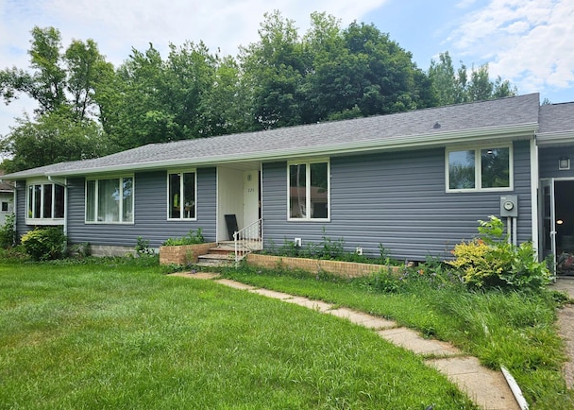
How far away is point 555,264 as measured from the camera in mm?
6540

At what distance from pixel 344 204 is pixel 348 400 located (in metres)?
5.64

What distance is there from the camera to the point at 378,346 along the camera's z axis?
341 centimetres

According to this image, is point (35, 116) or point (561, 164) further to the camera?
point (35, 116)

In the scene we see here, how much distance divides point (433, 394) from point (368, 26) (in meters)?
21.9

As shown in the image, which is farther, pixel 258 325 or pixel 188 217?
pixel 188 217

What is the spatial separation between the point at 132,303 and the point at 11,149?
2009 centimetres

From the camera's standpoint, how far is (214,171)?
9438mm

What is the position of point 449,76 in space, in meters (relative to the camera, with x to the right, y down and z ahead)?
(13.28, -10.44, 29.42)

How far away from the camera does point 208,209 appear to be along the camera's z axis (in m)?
9.51

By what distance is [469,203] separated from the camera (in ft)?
21.4

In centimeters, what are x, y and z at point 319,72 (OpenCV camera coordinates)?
(180, -733, 1980)

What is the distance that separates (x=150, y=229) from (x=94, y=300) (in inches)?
204

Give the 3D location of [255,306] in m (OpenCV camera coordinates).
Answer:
(-0.43, 1.38, 4.91)

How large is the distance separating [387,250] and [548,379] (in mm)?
4740

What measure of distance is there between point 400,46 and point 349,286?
1865 cm

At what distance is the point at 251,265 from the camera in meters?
8.28

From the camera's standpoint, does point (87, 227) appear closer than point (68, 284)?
No

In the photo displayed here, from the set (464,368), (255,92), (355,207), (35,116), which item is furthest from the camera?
(35,116)

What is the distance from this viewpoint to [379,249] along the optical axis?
7.43 m

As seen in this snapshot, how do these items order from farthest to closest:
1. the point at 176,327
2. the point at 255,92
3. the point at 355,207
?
the point at 255,92 → the point at 355,207 → the point at 176,327

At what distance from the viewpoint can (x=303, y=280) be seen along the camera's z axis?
709 centimetres

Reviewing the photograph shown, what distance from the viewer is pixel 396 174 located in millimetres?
7248
